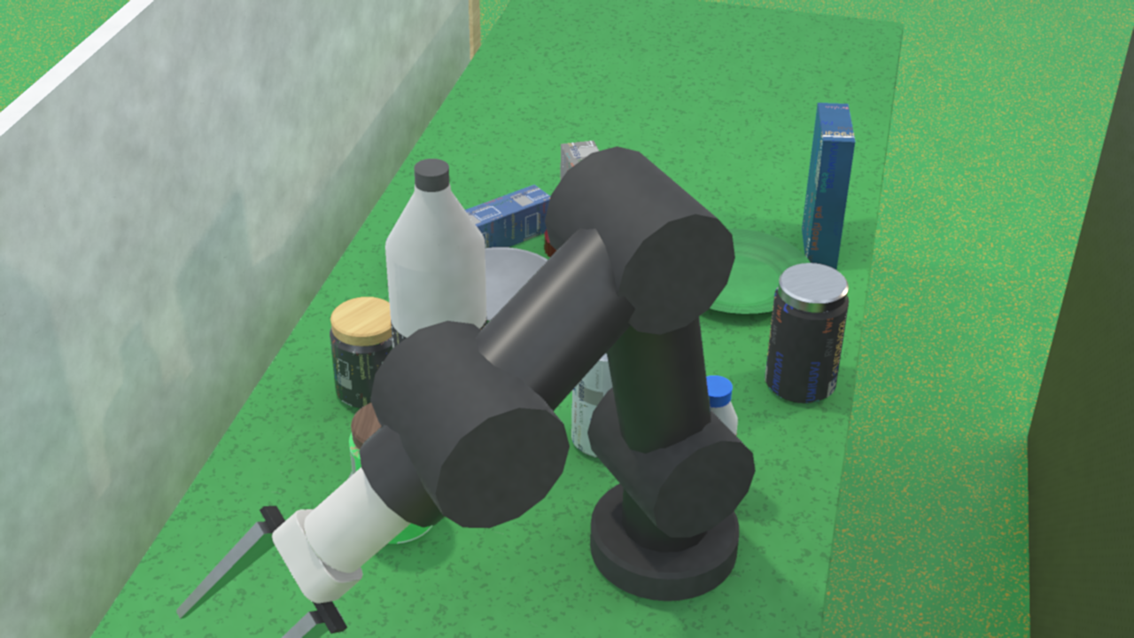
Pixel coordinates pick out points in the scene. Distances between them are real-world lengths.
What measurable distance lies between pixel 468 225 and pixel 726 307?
42.1cm

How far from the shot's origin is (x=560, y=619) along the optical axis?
1.261 m

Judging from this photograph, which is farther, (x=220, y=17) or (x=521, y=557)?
(x=220, y=17)

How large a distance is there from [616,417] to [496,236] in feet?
1.655

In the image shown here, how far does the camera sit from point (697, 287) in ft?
3.564

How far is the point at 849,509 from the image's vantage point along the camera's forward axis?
247.9cm

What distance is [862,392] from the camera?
8.961 feet

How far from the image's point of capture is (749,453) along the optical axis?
1225 millimetres

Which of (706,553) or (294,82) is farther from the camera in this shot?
(294,82)

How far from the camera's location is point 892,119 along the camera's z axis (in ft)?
11.749

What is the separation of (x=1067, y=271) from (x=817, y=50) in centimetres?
116.7

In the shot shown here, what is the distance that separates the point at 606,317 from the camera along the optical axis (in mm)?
1045

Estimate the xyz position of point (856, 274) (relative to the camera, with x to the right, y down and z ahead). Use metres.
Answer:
(0.331, -0.051, 1.687)

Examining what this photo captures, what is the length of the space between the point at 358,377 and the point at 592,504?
268 mm

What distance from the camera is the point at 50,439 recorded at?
1.315 m

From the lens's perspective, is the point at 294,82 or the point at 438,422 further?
the point at 294,82

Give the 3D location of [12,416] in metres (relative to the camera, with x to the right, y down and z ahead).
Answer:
(-0.469, 0.083, 1.248)

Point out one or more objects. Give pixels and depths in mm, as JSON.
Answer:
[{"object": "box", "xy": [827, 183], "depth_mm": 1625}]
